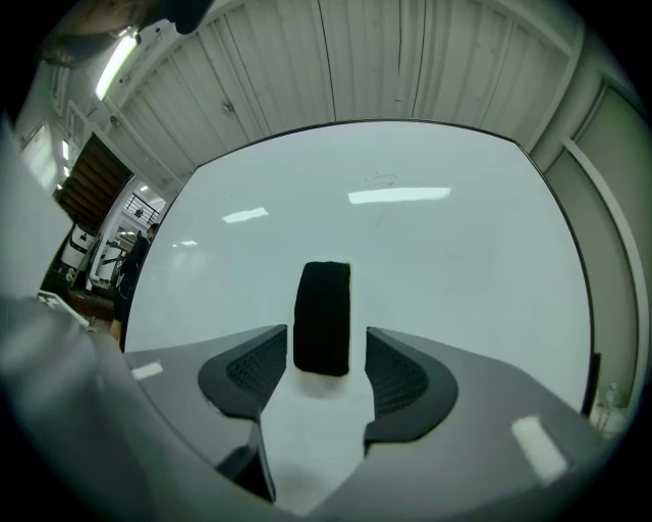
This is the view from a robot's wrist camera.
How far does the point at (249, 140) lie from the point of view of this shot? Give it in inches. 55.1 inches
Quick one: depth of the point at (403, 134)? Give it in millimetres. 240 millimetres
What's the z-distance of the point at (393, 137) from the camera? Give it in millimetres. 242 millimetres
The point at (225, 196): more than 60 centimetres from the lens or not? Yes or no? no
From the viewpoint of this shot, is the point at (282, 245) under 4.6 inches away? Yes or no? no
